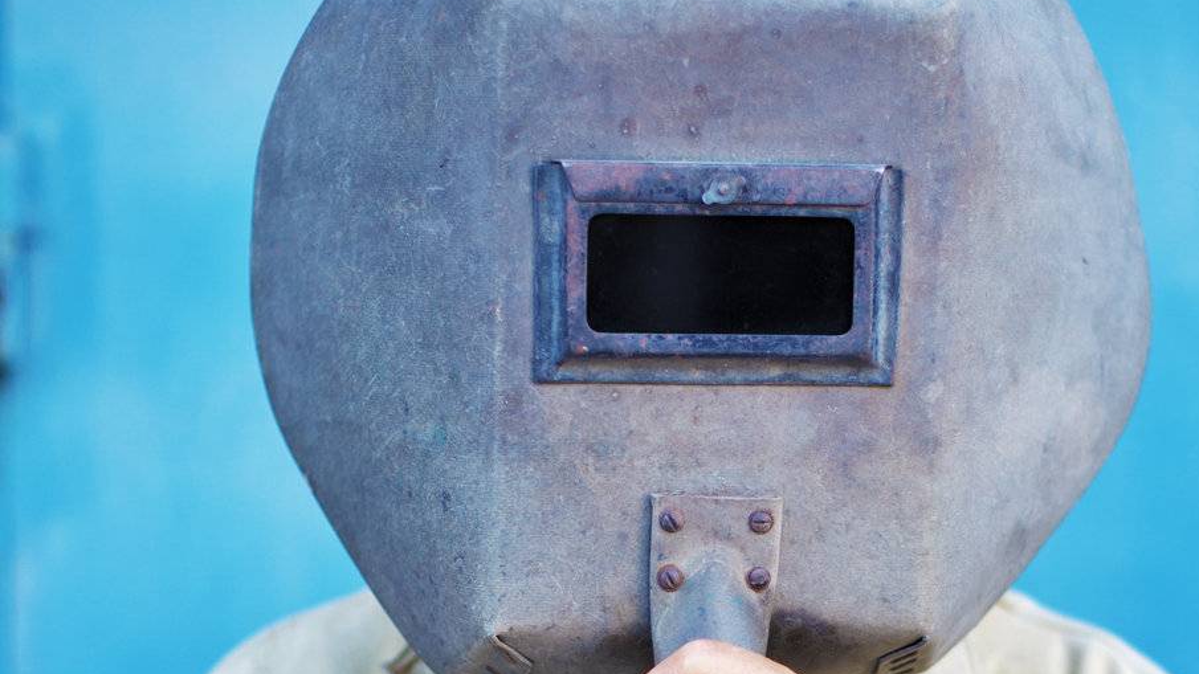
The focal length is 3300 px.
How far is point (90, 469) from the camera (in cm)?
164.9
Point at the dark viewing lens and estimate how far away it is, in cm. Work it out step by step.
Pixel: (720, 274)
Edges: (587, 272), (852, 276)
Size in the image = sqrt((852 - 587)**2 + (276 - 272)**2) = 265 px
Real size ~ 8.9 cm
Distance from the camera = focal length * real size / size in the image = 3300 * 8.9 / 265 = 110.8 cm
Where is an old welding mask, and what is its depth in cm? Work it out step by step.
Pixel: (698, 265)
Edges: (259, 348), (1130, 190)
Size in the image = sqrt((1130 - 259)**2 + (348 - 190)**2) = 885 px
Real size ~ 28.9 cm
Distance from the camera = focal length * real size / size in the image = 3300 * 28.9 / 885 = 107.8 cm
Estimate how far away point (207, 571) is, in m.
1.658
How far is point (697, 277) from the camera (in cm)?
111.9
